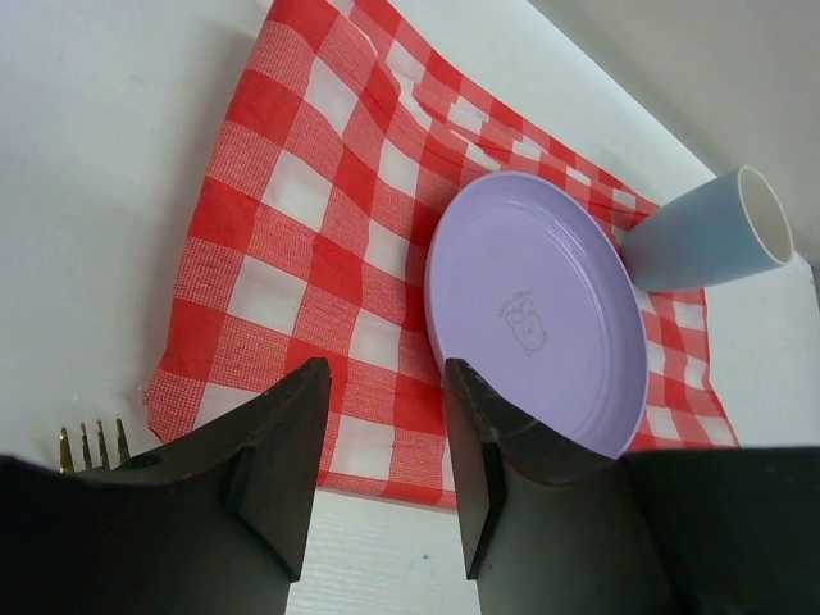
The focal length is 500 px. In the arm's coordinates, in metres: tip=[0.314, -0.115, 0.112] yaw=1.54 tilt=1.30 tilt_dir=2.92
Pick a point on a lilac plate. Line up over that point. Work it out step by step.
Lilac plate: pixel (531, 297)
Spot straight below the gripper: (275, 416)
Error right in the image ≈ 0.167 m
Error up in the image ≈ 0.093 m
Image right, in the arm's axes = (cos(yaw), sin(yaw)) = (cos(1.54), sin(1.54)) = (0.031, 1.000)
Image up, in the arm's axes = (-sin(yaw), cos(yaw)) = (-1.000, 0.031)
Move = error right × image right + error up × image up = 0.167 × (0.031, 1.000) + 0.093 × (-1.000, 0.031) = (-0.088, 0.170) m
Goal = tip + move = (0.314, -0.115) + (-0.088, 0.170) = (0.226, 0.055) m
Length of the move = √((-0.088)² + 0.170²) = 0.191 m
Lined up before the move (within 0.02 m)? 0.191 ≥ 0.02, so no
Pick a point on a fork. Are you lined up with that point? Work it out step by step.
Fork: pixel (67, 445)
Spot straight below the gripper: (275, 416)
Error right in the image ≈ -0.079 m
Error up in the image ≈ -0.016 m
Image right, in the arm's axes = (cos(yaw), sin(yaw)) = (cos(1.54), sin(1.54)) = (0.031, 1.000)
Image up, in the arm's axes = (-sin(yaw), cos(yaw)) = (-1.000, 0.031)
Move = error right × image right + error up × image up = -0.079 × (0.031, 1.000) + (-0.016) × (-1.000, 0.031) = (0.014, -0.079) m
Goal = tip + move = (0.314, -0.115) + (0.014, -0.079) = (0.328, -0.194) m
Length of the move = √(0.014² + (-0.079)²) = 0.080 m
Lined up (within 0.02 m)? 0.080 ≥ 0.02, so no
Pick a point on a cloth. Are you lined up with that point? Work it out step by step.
Cloth: pixel (354, 133)
Spot straight below the gripper: (275, 416)
Error right in the image ≈ 0.018 m
Error up in the image ≈ 0.148 m
Image right, in the arm's axes = (cos(yaw), sin(yaw)) = (cos(1.54), sin(1.54)) = (0.031, 1.000)
Image up, in the arm's axes = (-sin(yaw), cos(yaw)) = (-1.000, 0.031)
Move = error right × image right + error up × image up = 0.018 × (0.031, 1.000) + 0.148 × (-1.000, 0.031) = (-0.147, 0.023) m
Goal = tip + move = (0.314, -0.115) + (-0.147, 0.023) = (0.167, -0.092) m
Length of the move = √((-0.147)² + 0.023²) = 0.149 m
Lined up (within 0.02 m)? 0.149 ≥ 0.02, so no
